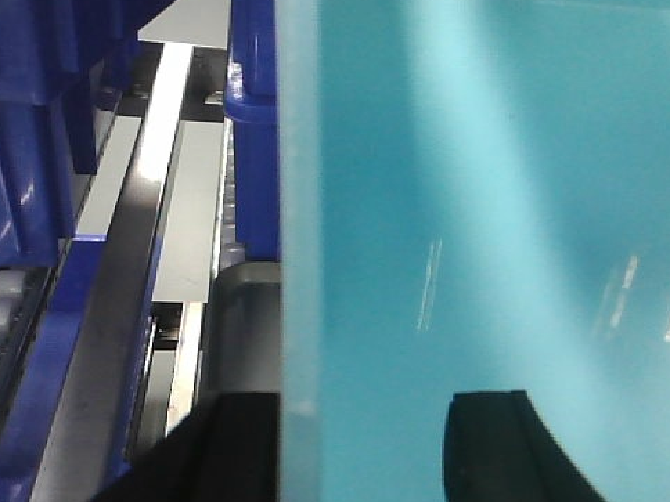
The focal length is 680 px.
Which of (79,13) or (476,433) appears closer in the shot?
(476,433)

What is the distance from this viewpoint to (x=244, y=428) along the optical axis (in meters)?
0.096

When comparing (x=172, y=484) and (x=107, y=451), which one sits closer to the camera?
(x=172, y=484)

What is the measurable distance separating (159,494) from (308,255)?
44mm

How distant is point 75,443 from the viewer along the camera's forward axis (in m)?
0.422

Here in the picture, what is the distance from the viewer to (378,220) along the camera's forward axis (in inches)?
9.17

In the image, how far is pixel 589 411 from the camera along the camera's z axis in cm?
20.8

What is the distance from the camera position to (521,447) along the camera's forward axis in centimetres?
9.0

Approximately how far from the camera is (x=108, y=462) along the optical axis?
419 millimetres

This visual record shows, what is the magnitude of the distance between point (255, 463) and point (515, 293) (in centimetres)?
14.6

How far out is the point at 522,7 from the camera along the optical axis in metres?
0.218

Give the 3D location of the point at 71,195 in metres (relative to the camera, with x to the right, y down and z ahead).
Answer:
(-0.208, -0.044, 0.552)

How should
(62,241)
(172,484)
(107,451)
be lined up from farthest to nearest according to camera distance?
(62,241)
(107,451)
(172,484)

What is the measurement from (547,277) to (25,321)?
443 millimetres

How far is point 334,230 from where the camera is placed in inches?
9.31

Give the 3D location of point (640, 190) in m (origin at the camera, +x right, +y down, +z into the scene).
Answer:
(0.097, -0.019, 0.214)

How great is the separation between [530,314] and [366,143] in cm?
8.0

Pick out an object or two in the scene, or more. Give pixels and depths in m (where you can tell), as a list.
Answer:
- dark blue bin (251, 60)
- pale blue bin (558, 184): 0.213 m
- steel rail (144, 226): 0.600 m
